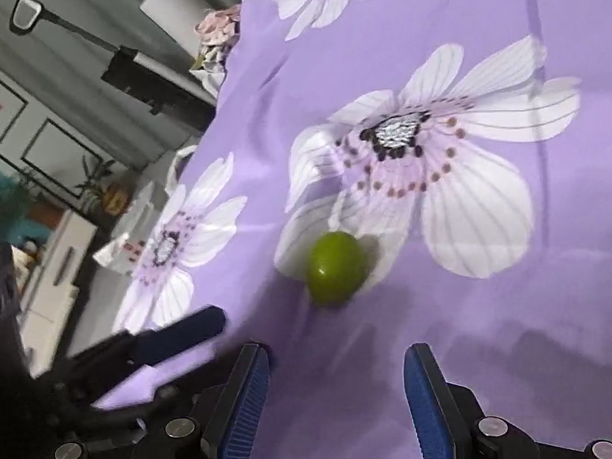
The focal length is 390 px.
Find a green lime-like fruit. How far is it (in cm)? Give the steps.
Pixel: (339, 268)
Edge pixels: (337, 232), (337, 305)
Apparent size = 305 - 232 = 73 px
True size ≈ 4.4 cm
Distance from the camera = focal length * true size / apparent size = 390 * 4.4 / 73 = 23.5 cm
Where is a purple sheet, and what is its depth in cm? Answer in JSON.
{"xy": [515, 56], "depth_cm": 25.1}
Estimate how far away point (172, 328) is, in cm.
19.9
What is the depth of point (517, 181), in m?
0.204
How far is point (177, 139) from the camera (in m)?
1.911
